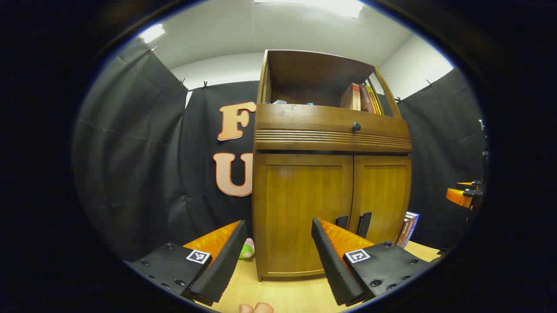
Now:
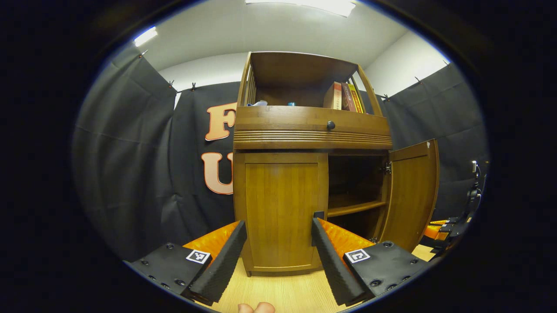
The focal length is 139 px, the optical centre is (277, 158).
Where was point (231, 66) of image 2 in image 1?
[242, 66]
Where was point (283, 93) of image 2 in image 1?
[299, 94]
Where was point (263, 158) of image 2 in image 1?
[286, 159]
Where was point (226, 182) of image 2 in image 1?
[238, 184]
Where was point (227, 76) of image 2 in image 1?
[239, 76]
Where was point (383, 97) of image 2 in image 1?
[396, 100]
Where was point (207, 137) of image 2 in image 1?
[219, 137]
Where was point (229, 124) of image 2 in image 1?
[243, 124]
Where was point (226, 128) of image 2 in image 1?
[239, 128]
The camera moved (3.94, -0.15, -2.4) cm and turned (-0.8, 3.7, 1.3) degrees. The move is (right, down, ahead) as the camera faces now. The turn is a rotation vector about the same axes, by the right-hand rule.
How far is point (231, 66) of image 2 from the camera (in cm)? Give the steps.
Match in image 1: (242, 66)
Lens distortion: too large to triangulate
Depth: about 110.0 cm
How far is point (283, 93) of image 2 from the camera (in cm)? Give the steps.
Match in image 1: (299, 94)
Lens distortion: too large to triangulate
Depth: about 83.9 cm
